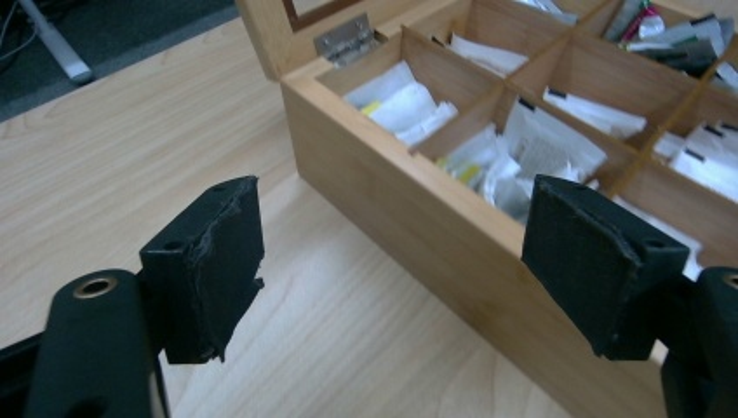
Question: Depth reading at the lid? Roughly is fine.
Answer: 7 inches

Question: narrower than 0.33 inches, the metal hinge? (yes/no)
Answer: no

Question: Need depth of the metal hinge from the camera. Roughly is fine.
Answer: 8 inches

